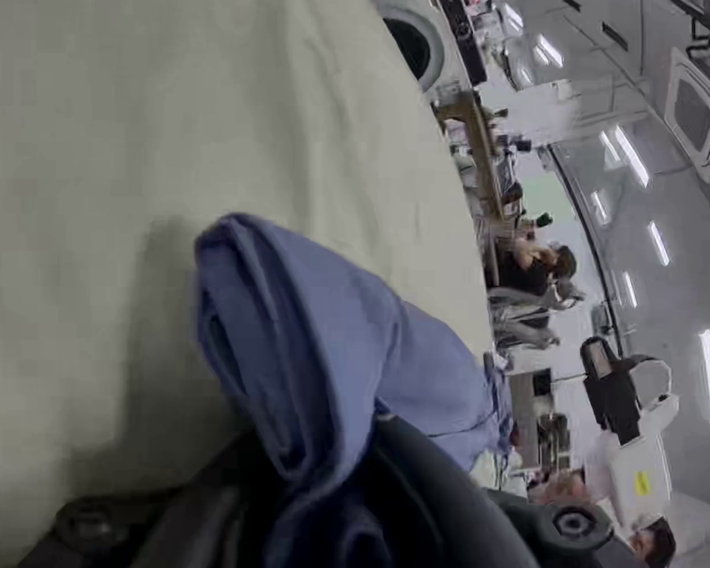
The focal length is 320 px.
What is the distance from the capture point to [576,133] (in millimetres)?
5454

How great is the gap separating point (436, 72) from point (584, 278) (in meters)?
8.401

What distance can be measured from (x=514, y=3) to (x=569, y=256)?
8.148 meters

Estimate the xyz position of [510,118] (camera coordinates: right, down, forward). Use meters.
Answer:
(3.199, -3.205, 5.424)

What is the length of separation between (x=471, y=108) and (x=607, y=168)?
28.502ft

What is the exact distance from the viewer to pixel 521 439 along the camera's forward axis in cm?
302.4

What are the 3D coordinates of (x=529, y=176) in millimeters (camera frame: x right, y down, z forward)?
(3189, -1849, 5103)

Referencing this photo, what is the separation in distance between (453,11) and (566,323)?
786.7 centimetres

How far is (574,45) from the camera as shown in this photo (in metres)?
4.856

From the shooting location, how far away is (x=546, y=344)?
218.8cm

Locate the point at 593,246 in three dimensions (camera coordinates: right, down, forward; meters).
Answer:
(6.655, -0.856, 7.404)

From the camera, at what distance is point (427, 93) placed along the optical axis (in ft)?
4.009

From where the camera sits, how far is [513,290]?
5.650 feet

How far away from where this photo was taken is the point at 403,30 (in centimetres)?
96.2

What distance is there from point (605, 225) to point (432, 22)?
9.003 m

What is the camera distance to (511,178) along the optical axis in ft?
6.812

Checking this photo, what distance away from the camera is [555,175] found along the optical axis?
4.929 meters
